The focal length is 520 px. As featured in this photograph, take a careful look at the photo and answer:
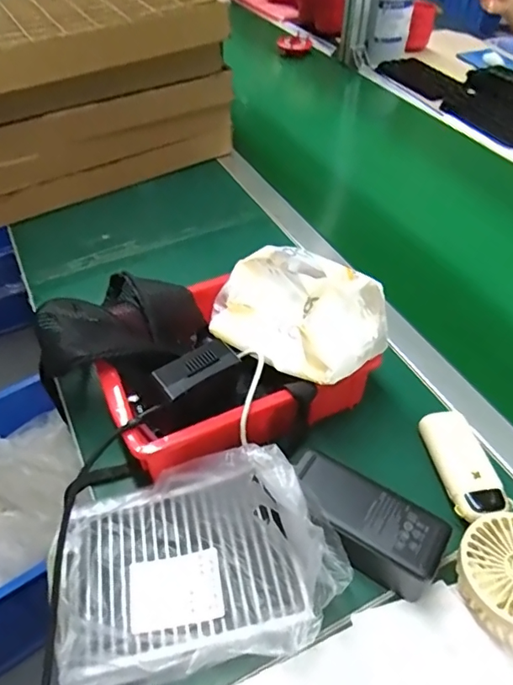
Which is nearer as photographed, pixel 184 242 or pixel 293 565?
pixel 293 565

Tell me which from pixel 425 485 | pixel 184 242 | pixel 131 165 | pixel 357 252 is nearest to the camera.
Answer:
pixel 425 485

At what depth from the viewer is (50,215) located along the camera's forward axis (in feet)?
2.536

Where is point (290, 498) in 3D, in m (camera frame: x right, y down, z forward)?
(0.024, 0.112, 0.370)

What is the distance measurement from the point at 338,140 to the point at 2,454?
44.80 inches

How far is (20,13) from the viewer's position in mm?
740

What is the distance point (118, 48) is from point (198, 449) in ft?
1.884

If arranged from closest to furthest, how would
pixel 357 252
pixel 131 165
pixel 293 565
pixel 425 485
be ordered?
pixel 293 565
pixel 425 485
pixel 131 165
pixel 357 252

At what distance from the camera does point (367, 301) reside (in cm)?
44.9

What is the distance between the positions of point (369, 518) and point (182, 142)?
68.1 centimetres

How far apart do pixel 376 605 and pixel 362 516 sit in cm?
7.1

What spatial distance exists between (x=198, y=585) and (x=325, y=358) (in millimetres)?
204

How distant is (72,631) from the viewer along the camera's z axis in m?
0.366

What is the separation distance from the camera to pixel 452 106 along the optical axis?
3.492ft

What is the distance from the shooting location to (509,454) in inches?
19.96

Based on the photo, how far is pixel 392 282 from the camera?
1.430m

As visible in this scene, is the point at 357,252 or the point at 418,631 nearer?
the point at 418,631

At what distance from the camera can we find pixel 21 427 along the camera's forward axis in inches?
44.01

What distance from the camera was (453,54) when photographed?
1.308 meters

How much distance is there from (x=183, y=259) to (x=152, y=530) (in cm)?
41.6

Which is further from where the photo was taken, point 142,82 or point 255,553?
point 142,82

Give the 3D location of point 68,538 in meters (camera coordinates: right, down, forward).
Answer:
(-0.148, 0.154, 0.407)

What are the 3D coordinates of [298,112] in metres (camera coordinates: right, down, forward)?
(0.121, -0.670, 1.506)
